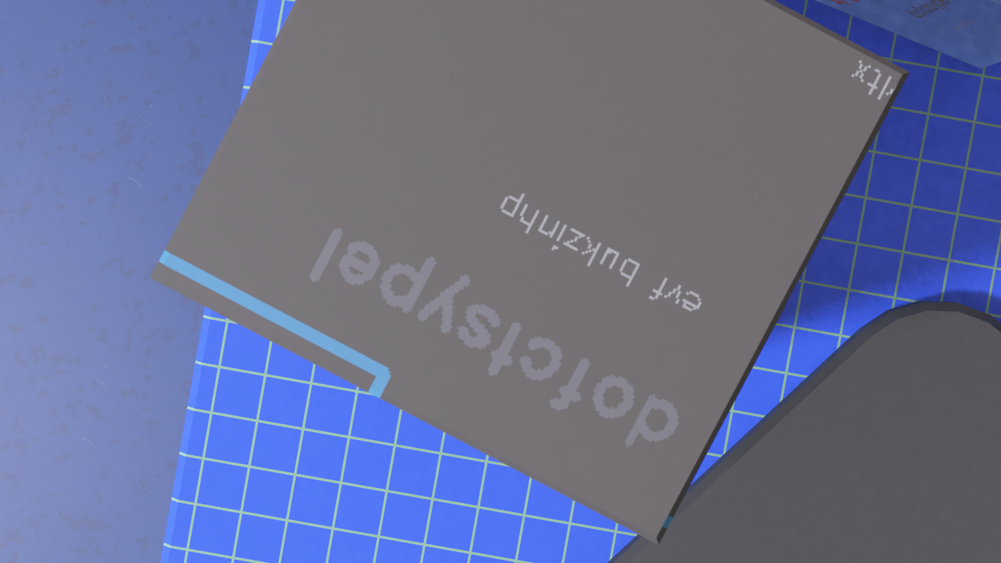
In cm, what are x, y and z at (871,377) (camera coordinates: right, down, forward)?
(8.7, 2.2, 44.7)

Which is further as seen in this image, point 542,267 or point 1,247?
point 1,247

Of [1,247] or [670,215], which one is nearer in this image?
[670,215]

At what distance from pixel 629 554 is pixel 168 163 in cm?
98.0

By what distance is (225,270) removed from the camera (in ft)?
0.770

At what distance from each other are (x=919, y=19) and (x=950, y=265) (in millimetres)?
64

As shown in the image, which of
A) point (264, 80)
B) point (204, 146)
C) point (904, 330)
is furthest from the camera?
point (204, 146)

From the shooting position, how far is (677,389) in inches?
9.26

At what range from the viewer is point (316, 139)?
234mm

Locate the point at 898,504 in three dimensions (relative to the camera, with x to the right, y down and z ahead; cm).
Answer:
(9.3, 5.2, 44.7)

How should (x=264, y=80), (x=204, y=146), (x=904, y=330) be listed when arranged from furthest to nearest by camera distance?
1. (x=204, y=146)
2. (x=904, y=330)
3. (x=264, y=80)

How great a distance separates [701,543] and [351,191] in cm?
23.4

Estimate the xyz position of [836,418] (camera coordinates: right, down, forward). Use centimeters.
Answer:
(7.9, 3.2, 44.7)

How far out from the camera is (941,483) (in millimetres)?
447

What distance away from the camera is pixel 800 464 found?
0.447 metres

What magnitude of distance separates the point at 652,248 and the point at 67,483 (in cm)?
120.6

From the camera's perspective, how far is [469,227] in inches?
9.24

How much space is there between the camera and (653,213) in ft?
0.770

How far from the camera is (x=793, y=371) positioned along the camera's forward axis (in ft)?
1.498

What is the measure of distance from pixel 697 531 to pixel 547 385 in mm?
221

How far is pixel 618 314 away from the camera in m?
0.235

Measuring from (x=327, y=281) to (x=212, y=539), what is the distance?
0.774ft
